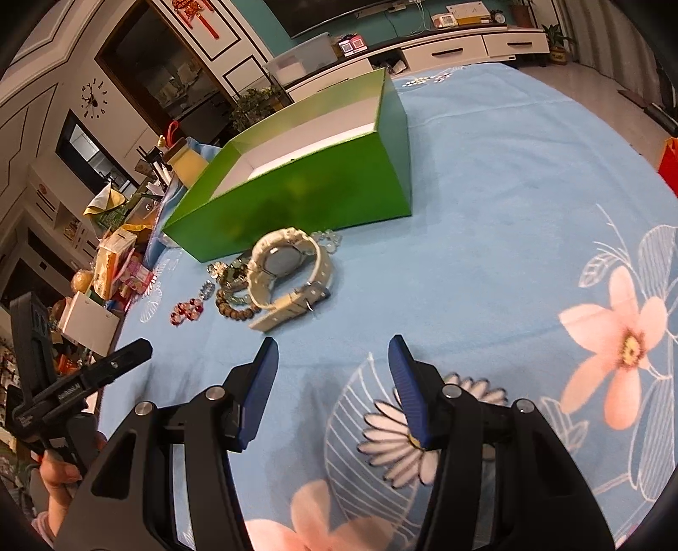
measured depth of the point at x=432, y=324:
13.7 centimeters.
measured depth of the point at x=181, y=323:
26.4 centimeters.
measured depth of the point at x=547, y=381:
8.8 centimeters.
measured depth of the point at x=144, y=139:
190.9 centimeters.
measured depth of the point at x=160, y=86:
250.7 centimeters.
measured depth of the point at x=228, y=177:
36.8 centimeters.
